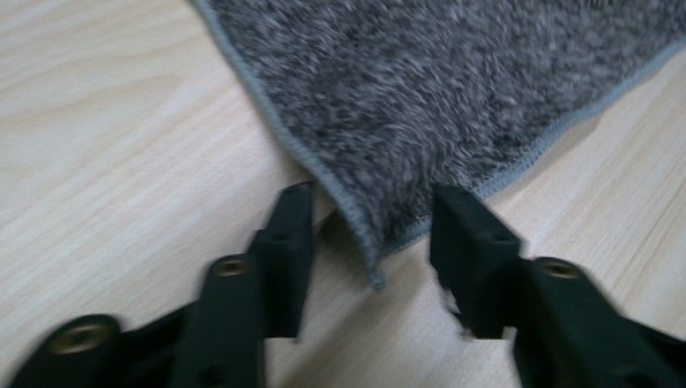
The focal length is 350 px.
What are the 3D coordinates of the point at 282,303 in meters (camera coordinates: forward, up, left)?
(0.073, -0.023, 0.013)

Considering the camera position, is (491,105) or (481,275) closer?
(481,275)

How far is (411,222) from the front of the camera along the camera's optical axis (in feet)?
0.329

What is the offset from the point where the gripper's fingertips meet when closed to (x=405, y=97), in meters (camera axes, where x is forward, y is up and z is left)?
(0.004, 0.040, -0.011)

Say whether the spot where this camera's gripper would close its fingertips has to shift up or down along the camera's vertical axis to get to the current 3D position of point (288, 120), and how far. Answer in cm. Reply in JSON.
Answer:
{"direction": "up", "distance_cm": 3.1}

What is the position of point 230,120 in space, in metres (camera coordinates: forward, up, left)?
(0.127, 0.027, 0.041)

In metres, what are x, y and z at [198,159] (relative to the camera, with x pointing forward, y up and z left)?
(0.120, 0.012, 0.050)

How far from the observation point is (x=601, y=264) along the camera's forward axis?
12.5 centimetres

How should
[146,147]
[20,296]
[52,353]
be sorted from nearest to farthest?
[52,353]
[20,296]
[146,147]

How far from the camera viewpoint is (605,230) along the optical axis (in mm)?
131

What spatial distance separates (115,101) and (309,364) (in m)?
0.111

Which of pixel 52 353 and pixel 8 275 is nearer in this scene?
pixel 52 353

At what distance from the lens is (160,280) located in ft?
0.340

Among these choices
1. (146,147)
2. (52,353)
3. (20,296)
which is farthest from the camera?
(146,147)

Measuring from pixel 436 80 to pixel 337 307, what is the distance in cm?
8.6

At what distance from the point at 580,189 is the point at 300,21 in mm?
127

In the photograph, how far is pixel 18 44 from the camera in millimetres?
127

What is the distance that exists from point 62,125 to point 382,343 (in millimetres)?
127

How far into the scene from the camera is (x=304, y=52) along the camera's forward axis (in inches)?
5.02

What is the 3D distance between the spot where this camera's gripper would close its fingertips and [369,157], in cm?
2.2

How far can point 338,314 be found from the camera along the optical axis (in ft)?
0.350

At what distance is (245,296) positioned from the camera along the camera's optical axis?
2.40 inches

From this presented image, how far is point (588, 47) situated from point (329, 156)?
14.6 centimetres

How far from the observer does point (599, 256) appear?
126 mm

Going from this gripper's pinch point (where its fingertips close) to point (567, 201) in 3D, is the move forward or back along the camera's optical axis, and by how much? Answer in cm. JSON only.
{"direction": "forward", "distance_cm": 2.0}

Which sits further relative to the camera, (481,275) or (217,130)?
(217,130)

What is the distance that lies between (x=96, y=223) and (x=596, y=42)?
220mm
